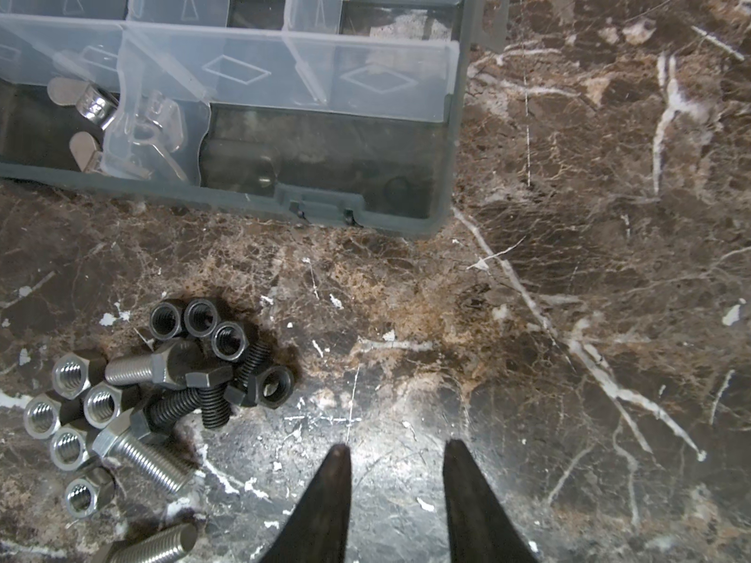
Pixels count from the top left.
Input: Should the TCP slide left or right to align with the hex nut at (77, 372)?
Output: Left.
Input: 8 inches forward along the gripper axis — would that still leave it short of the hex nut at (77, 372)?
Output: No.
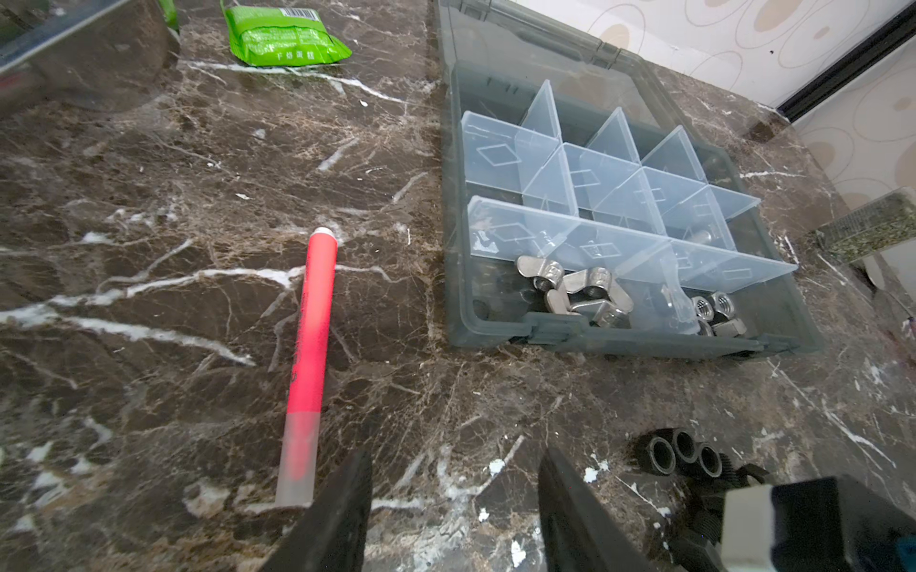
Input: Should the TCP slide left or right to align with the red pen?
Output: Left.
Input: 1 inch forward along the gripper axis — would that still leave it short of the red pen?
Output: Yes.
